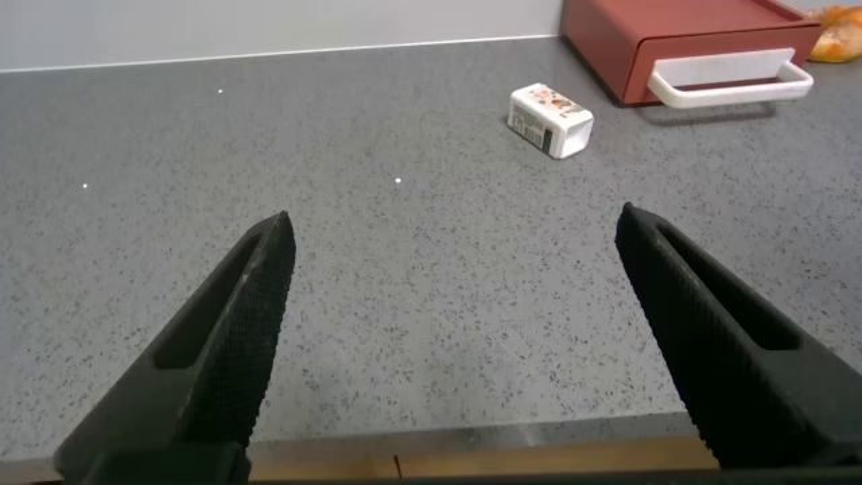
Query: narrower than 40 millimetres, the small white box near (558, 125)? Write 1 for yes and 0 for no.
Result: 0
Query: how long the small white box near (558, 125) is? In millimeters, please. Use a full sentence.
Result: The physical length of the small white box near (558, 125) comes to roughly 88 millimetres.
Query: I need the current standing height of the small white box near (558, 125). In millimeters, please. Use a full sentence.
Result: As it sits, the small white box near (558, 125) is 41 millimetres tall.
